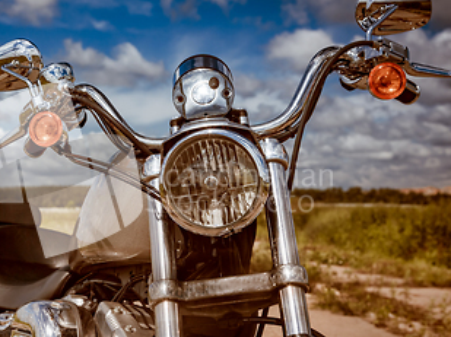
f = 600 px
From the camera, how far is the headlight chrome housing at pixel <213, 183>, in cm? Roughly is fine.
About 90 cm from the camera.
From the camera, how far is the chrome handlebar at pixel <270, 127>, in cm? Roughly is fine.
About 99 cm from the camera.
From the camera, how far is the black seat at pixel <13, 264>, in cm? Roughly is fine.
About 160 cm from the camera.
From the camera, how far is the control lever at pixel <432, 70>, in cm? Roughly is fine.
About 113 cm from the camera.
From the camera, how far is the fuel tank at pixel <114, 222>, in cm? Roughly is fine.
About 114 cm from the camera.
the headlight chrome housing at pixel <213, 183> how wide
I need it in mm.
About 164 mm, judging by the image.
